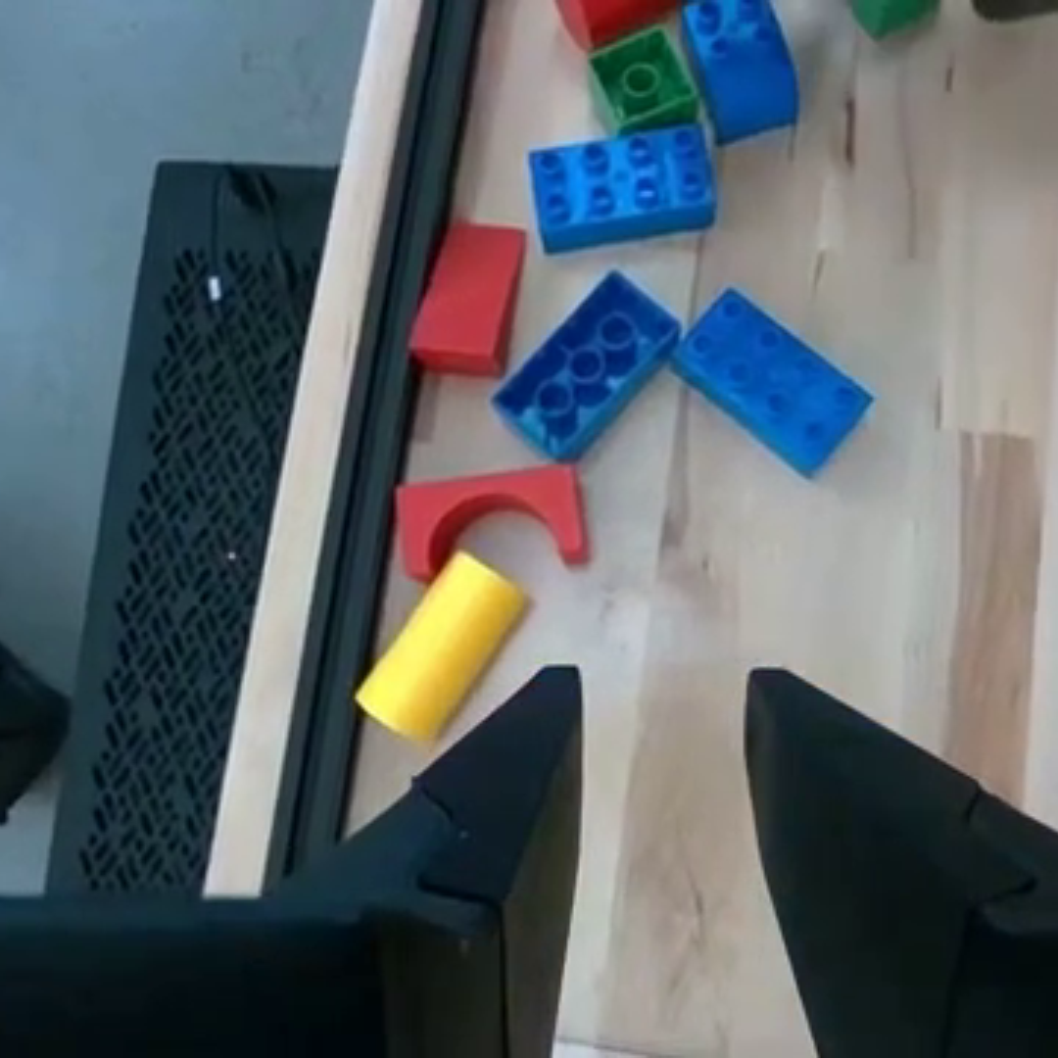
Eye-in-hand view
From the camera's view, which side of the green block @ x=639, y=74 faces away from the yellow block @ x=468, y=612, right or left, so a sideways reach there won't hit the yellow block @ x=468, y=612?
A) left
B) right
B
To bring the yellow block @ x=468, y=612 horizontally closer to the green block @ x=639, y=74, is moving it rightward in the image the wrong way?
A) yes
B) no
B
